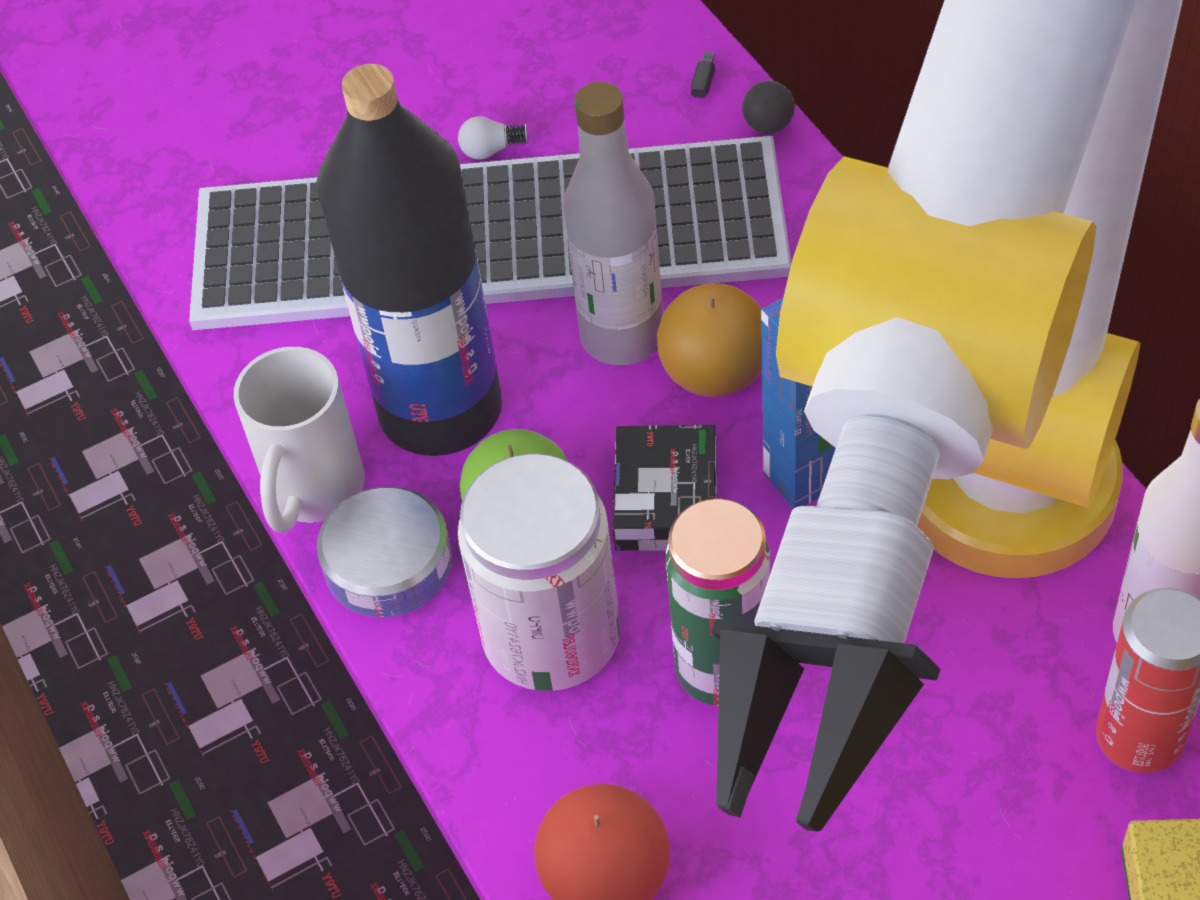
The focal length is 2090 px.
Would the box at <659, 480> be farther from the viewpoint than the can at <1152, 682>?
Yes

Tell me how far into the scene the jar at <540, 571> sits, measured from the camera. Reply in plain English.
It's roughly 4.0 feet from the lens.

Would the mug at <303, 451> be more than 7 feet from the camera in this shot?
No

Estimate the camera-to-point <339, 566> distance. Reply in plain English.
Somewhere near 4.4 feet.

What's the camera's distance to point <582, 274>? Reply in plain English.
I'd say 4.6 feet.

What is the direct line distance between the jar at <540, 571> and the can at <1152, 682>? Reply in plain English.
approx 1.1 feet

